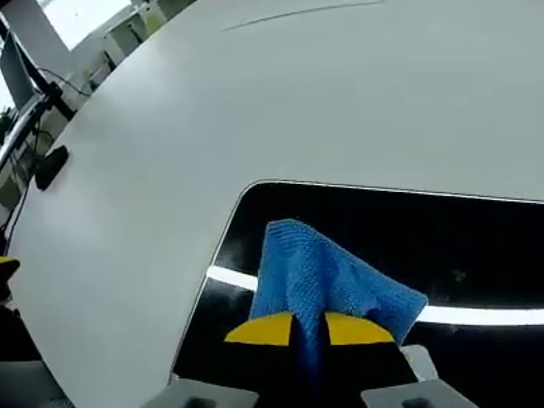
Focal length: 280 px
Tell me how far into the scene the blue cleaning cloth at pixel (325, 278) sits, measured from the camera.
[A] 33 cm
[B] 23 cm
[C] 16 cm
[D] 11 cm
=> D
Figure out whether the spot at (140, 16) or the spot at (309, 133) is nearer the camera.
[A] the spot at (140, 16)
[B] the spot at (309, 133)
=> B
Estimate the distance from the camera to the spot at (305, 349).
[A] 9 cm
[B] 4 cm
[C] 18 cm
=> A
What's the z-distance of the spot at (286, 235) from the camera?
[A] 3 cm
[B] 13 cm
[C] 7 cm
=> B
